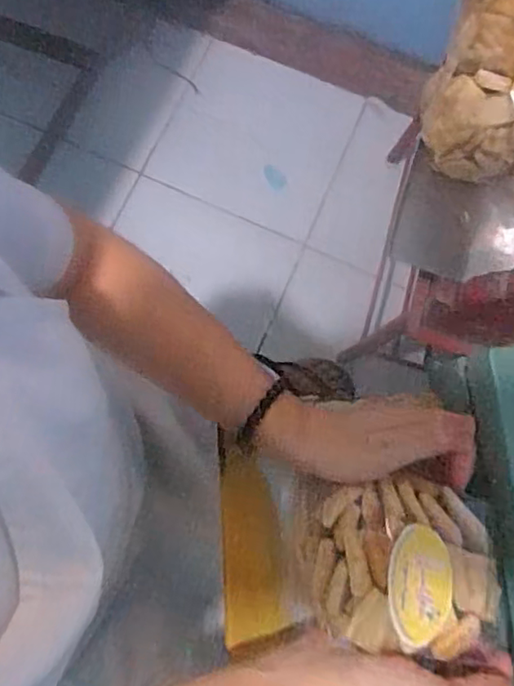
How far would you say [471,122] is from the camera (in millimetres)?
586

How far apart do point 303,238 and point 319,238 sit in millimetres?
38

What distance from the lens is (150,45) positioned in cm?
127.8

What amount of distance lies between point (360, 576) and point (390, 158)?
1170 mm

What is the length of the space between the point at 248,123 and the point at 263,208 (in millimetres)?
214

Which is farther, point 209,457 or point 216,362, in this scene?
point 209,457

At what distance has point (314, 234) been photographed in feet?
4.258

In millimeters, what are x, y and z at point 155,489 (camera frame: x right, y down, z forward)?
(-107, 146, 612)

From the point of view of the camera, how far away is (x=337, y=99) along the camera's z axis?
1372 mm

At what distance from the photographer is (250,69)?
1.337 meters

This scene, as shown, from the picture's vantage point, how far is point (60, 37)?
110.9 centimetres

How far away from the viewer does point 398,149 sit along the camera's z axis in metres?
1.354

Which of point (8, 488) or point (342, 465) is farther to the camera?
point (342, 465)

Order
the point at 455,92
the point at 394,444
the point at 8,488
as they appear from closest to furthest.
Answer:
the point at 8,488, the point at 394,444, the point at 455,92

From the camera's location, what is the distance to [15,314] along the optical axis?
28.0cm

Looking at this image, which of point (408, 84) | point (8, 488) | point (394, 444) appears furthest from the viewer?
point (408, 84)

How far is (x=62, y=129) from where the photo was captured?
1199 mm

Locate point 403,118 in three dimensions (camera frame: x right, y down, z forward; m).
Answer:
(0.345, -0.541, 1.362)

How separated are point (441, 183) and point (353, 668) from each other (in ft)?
1.798

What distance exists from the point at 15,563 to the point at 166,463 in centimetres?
34.5

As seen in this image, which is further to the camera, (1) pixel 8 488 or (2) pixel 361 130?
(2) pixel 361 130

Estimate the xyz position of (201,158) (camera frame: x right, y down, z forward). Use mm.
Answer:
(-132, -429, 1287)

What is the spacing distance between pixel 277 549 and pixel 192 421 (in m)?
0.220
